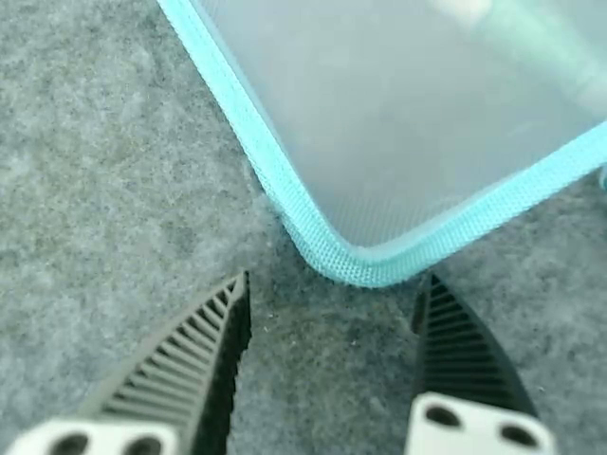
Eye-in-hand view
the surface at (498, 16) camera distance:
15.9 centimetres.
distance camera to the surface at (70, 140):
16.5 centimetres.
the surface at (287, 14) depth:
16.7 centimetres.
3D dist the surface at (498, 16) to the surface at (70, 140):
16.8 centimetres.
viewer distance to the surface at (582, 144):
14.7 centimetres.
